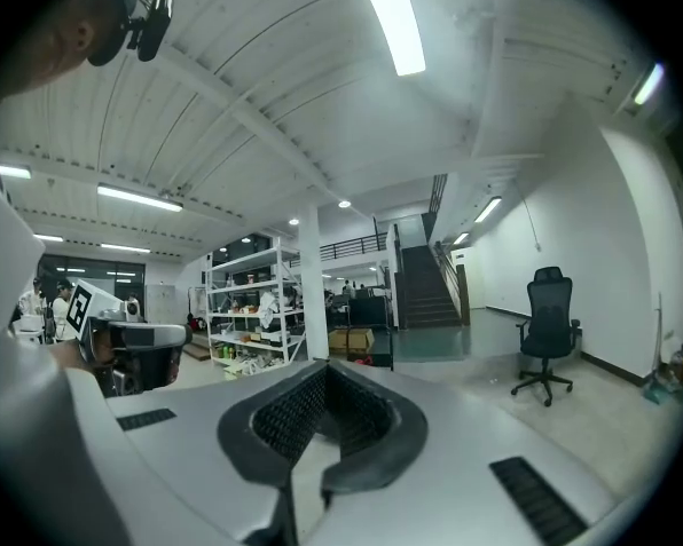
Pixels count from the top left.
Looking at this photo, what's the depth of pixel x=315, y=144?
about 5.7 ft
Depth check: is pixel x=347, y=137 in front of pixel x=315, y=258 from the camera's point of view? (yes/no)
yes
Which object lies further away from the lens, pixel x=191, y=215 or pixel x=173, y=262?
pixel x=173, y=262
